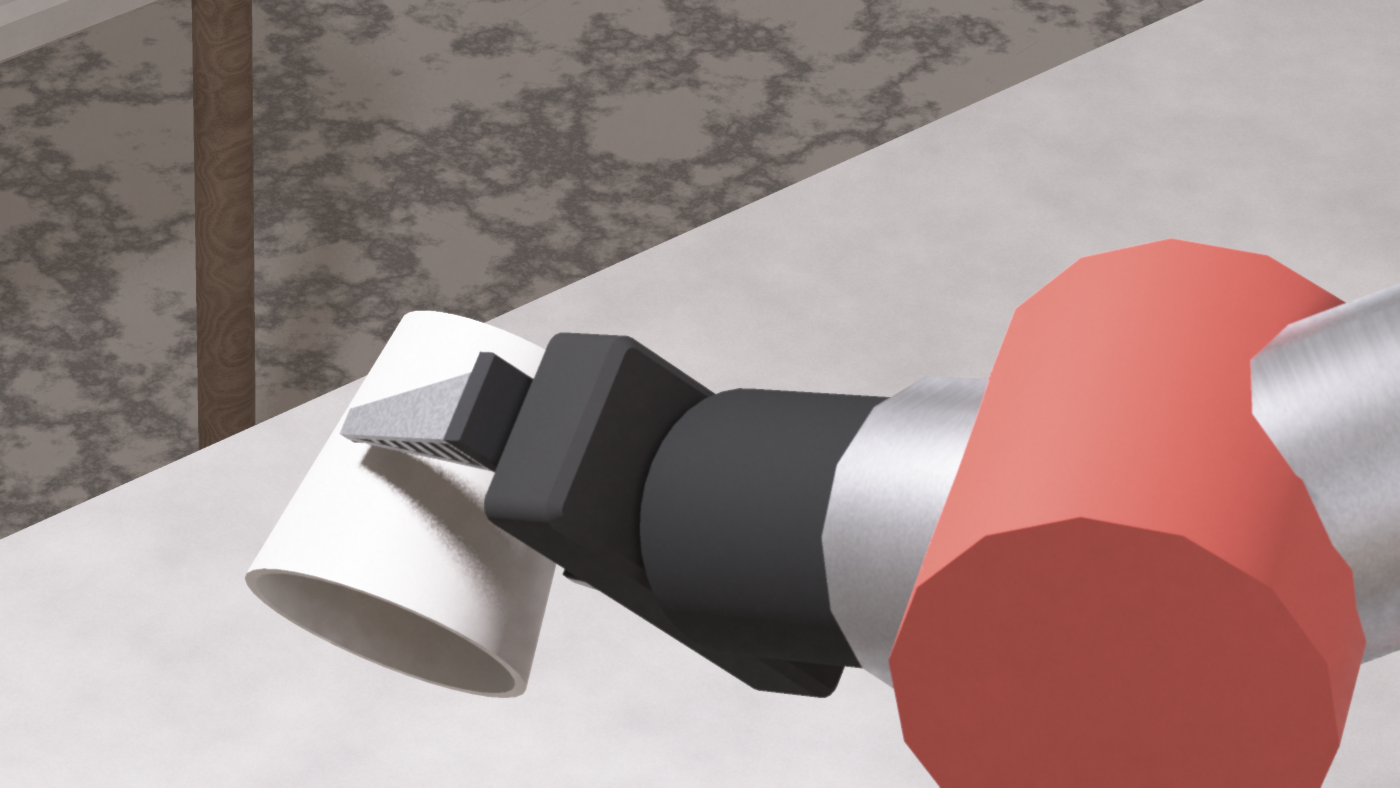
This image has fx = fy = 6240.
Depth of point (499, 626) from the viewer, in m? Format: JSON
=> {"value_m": 1.56}
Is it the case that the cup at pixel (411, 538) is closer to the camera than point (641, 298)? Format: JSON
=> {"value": true}
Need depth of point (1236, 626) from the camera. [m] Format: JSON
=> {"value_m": 1.34}
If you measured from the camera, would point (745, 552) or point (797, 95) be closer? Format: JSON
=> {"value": "point (745, 552)"}
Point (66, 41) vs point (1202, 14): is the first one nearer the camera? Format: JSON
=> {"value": false}
